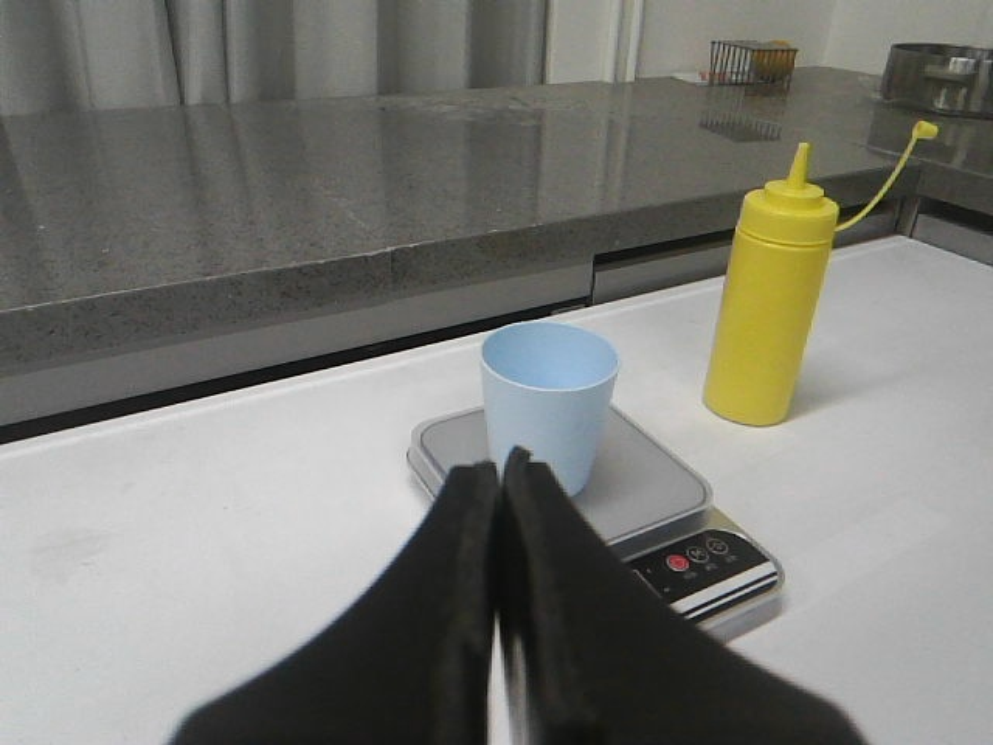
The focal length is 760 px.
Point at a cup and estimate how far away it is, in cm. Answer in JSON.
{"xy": [550, 373], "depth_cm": 45.0}
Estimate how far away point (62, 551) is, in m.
0.431
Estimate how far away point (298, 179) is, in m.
0.762
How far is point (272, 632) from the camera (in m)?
0.388
